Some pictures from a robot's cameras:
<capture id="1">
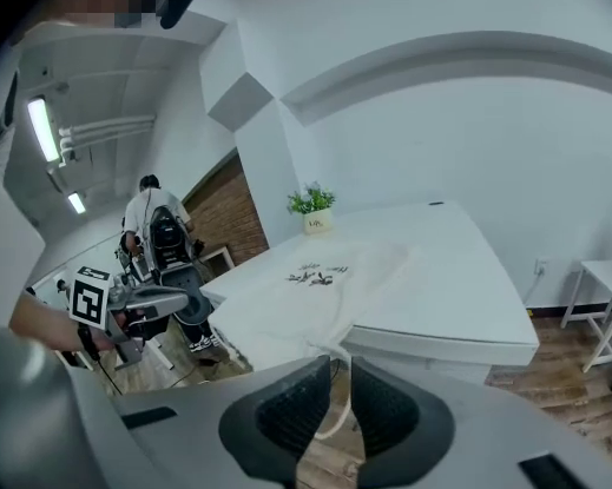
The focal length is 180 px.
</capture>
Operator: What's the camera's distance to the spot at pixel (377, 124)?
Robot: around 79.0 centimetres
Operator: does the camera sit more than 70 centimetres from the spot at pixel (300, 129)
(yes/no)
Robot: yes
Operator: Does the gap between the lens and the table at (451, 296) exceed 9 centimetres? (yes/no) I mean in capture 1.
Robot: yes
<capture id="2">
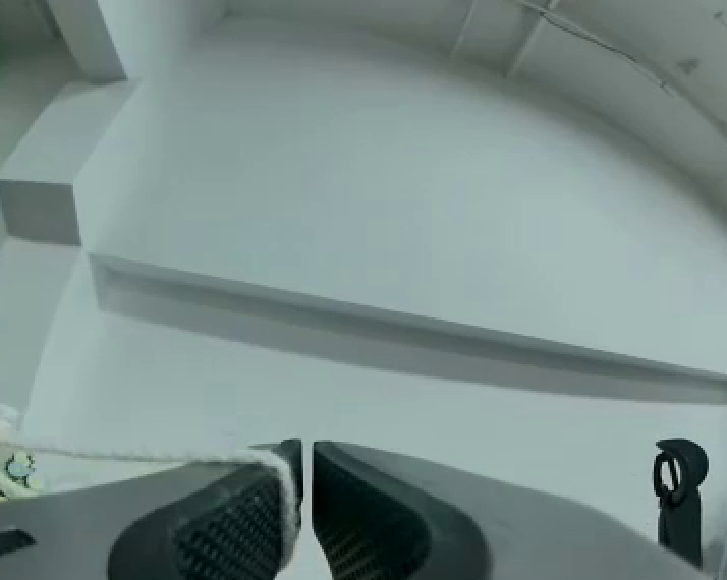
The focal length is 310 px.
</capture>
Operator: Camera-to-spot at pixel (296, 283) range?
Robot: around 89.8 centimetres
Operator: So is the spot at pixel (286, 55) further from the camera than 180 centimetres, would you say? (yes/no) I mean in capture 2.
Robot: no
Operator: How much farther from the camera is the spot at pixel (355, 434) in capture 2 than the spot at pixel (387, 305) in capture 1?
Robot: 77.4 centimetres
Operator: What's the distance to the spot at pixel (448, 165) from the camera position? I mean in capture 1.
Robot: around 65.8 centimetres
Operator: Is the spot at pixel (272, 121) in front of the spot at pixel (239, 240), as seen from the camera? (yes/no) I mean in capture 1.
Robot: yes
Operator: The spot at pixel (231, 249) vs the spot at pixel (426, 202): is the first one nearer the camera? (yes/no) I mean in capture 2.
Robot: yes
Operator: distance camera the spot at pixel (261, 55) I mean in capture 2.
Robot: around 124.7 centimetres
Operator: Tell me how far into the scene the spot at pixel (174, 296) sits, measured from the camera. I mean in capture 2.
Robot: around 94.5 centimetres
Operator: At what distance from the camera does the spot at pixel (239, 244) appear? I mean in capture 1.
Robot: around 186.3 centimetres
